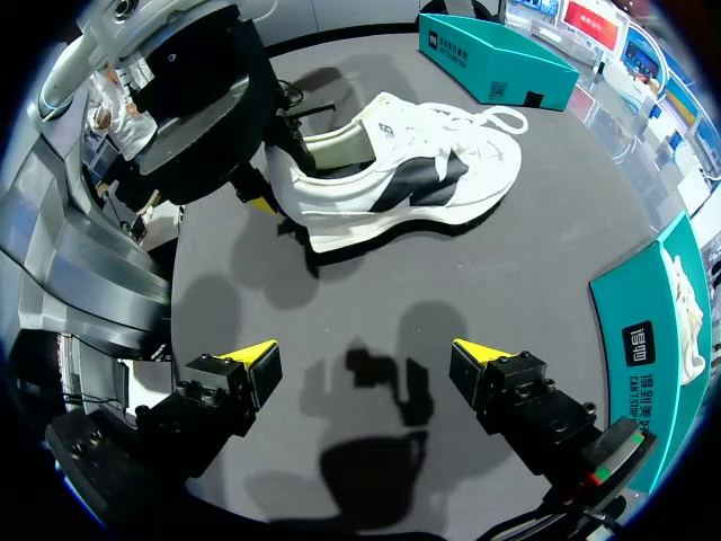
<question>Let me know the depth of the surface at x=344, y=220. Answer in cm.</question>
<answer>Around 22.2 centimetres.</answer>
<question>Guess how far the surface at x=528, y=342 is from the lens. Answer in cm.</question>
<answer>The camera is 21.5 centimetres from the surface at x=528, y=342.</answer>
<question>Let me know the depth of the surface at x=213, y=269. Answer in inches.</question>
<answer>11.7 inches, roughly.</answer>
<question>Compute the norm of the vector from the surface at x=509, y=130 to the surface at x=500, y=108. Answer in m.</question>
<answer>Straight line: 0.080 metres.</answer>
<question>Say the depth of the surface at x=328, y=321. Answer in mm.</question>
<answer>That's 255 millimetres.</answer>
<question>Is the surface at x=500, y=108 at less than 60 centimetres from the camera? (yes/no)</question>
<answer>yes</answer>
